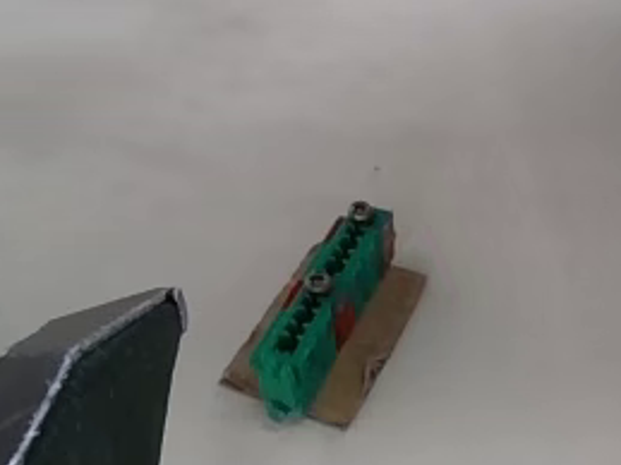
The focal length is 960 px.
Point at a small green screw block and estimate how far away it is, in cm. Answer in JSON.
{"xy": [296, 353], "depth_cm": 17.5}
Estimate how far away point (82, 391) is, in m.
0.073
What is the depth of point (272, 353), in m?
0.175
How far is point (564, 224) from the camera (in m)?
0.219
